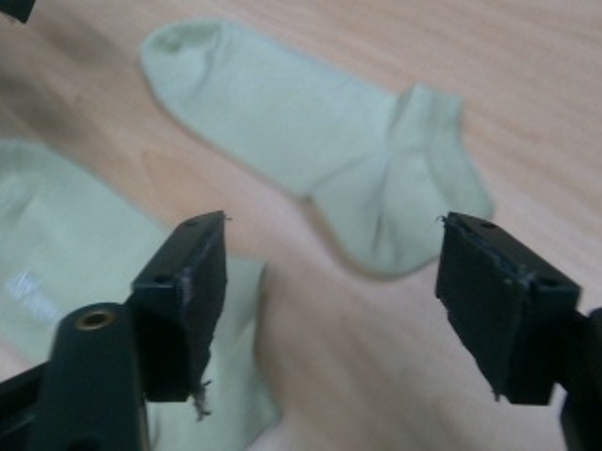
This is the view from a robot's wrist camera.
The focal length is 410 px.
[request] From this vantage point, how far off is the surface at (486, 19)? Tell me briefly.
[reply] Around 23.5 cm.
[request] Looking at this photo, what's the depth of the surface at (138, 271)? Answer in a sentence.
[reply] The depth is 17.8 cm.
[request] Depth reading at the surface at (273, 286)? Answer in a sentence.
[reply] I'd say 17.6 cm.
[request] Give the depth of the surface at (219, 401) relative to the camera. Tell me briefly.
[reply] Maybe 15.1 cm.
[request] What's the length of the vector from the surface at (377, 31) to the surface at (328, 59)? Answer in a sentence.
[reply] I get 3.5 cm.
